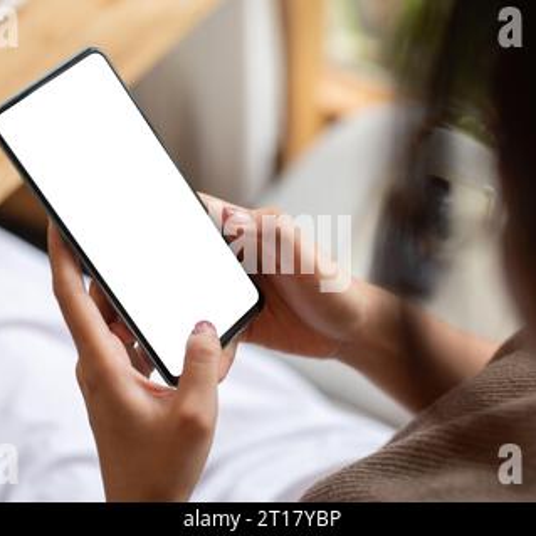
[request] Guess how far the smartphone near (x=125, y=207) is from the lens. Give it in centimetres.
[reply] 72.6cm
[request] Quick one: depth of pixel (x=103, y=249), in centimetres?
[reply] 71.8cm
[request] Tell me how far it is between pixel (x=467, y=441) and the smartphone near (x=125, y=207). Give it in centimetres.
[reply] 20.7cm
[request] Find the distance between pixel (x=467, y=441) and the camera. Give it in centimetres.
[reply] 73.2cm
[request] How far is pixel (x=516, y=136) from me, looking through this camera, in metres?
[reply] 0.604m
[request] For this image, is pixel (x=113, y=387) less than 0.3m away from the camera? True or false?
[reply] false
